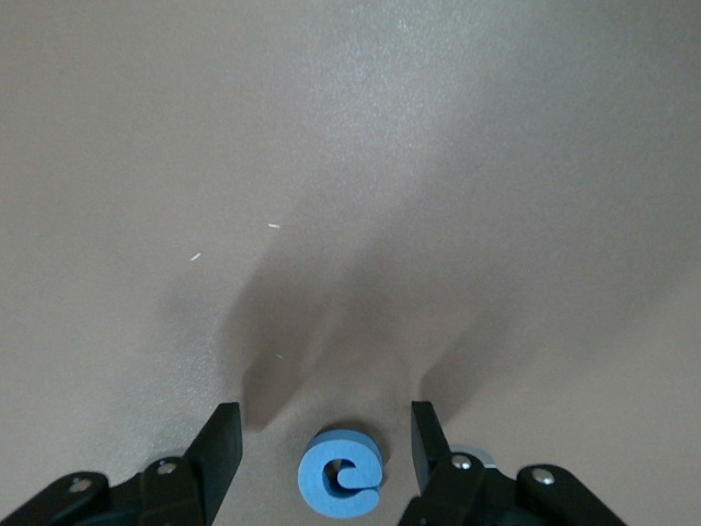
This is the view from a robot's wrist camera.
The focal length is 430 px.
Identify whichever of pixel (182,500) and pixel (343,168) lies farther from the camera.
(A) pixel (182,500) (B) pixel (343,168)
B
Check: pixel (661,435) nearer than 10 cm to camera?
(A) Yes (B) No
B
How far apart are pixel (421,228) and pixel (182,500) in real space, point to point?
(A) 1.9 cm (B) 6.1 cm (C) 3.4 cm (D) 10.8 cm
D
